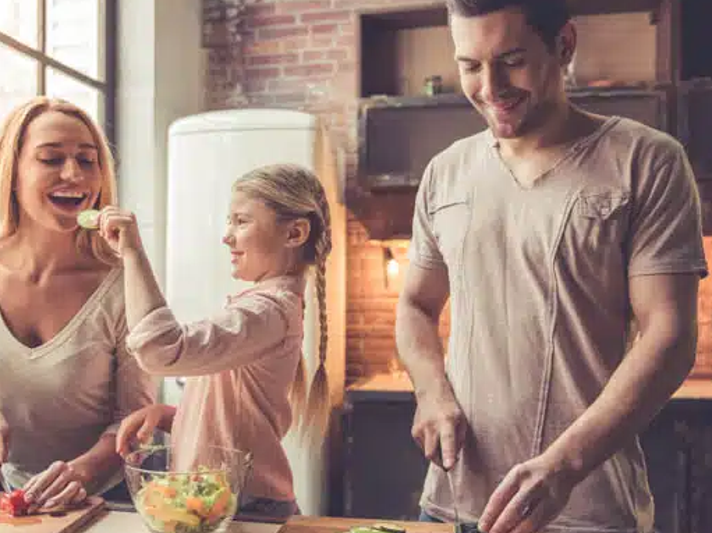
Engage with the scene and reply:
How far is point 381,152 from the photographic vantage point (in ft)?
11.9

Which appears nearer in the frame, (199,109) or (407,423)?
(407,423)

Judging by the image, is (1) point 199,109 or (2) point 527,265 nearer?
(2) point 527,265

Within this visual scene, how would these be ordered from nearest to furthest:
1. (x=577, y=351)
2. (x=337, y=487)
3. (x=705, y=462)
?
(x=577, y=351), (x=705, y=462), (x=337, y=487)

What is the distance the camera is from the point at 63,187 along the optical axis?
1528mm

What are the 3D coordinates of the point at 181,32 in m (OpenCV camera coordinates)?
(-0.85, -1.15, 3.99)

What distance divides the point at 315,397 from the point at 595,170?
0.74 metres

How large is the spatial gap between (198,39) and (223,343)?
3191mm

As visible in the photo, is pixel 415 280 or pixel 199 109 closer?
pixel 415 280

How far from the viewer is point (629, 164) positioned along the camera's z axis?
134cm

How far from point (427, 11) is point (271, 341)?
2.72m

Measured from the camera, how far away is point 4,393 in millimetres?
1518

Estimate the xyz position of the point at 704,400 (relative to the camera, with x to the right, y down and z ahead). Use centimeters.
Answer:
(129, 50, 316)

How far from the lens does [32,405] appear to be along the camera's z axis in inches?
59.4

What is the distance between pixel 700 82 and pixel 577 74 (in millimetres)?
606

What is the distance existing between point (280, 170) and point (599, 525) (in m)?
0.84

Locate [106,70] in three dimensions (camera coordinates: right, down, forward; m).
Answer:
(-1.16, -0.92, 3.77)

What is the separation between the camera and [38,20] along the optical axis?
10.8ft

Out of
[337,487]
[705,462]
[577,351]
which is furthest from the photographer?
[337,487]

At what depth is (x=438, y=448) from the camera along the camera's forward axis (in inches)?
52.4

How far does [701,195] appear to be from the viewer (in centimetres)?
371

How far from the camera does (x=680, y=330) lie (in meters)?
1.26

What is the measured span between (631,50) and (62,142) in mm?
3036
